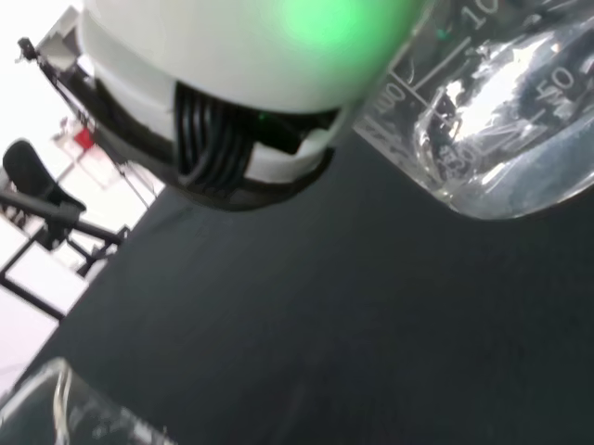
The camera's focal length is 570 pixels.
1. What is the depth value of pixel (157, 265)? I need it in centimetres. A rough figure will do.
61
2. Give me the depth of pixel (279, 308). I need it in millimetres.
365
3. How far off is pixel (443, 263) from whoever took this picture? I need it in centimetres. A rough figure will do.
29
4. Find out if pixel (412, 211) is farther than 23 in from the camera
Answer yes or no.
no
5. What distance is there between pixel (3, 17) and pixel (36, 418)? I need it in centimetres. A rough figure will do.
336
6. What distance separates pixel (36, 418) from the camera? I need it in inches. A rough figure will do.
10
